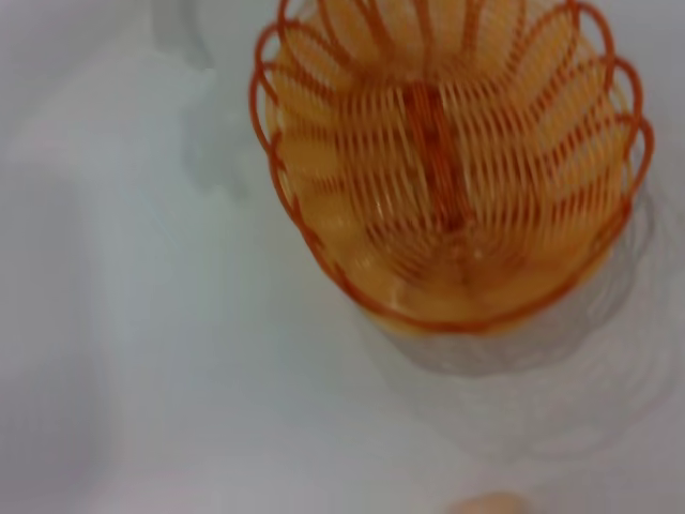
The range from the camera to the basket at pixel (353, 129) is 27.3 centimetres.
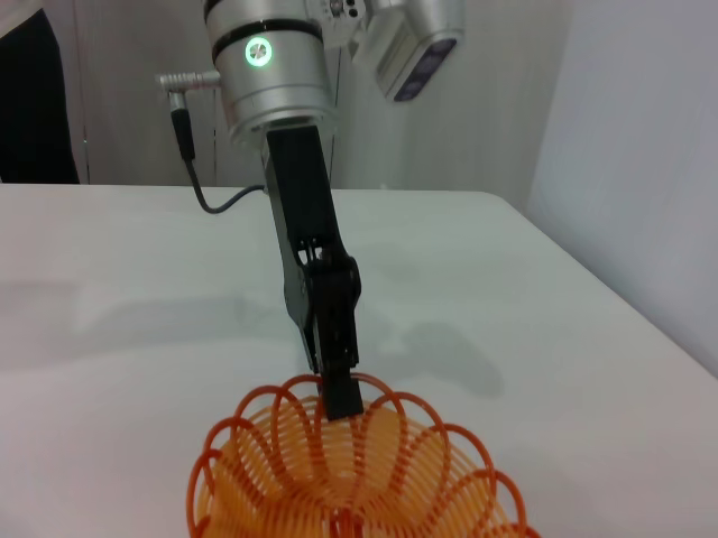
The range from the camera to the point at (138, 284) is 56.6 centimetres.
